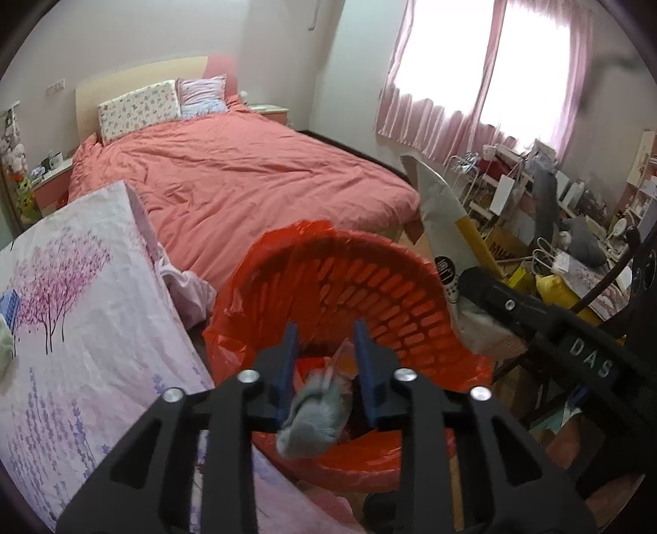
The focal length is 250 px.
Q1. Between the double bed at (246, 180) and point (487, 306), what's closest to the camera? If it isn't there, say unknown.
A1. Point (487, 306).

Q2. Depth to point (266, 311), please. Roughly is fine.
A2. Its depth is about 289 millimetres.

